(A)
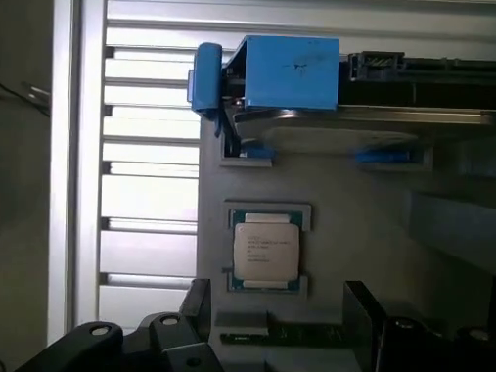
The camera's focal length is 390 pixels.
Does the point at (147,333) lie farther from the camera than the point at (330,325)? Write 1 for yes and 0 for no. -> 0
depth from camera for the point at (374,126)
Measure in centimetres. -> 13.1 cm
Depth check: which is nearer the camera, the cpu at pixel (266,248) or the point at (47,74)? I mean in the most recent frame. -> The cpu at pixel (266,248)
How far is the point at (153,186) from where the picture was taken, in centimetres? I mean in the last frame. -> 26.9 cm
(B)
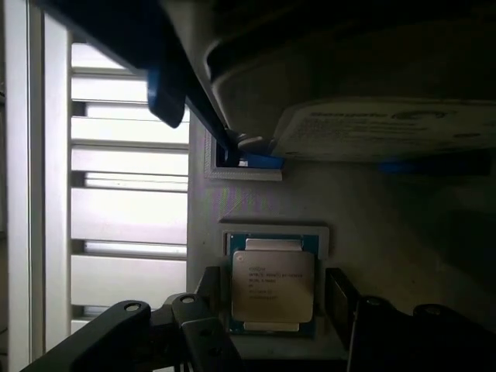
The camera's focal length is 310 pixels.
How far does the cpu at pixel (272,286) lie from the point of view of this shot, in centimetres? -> 15.5 cm
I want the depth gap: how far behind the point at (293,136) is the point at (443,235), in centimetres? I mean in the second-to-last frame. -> 4.4 cm
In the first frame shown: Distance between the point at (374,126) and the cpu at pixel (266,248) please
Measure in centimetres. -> 13.6 cm
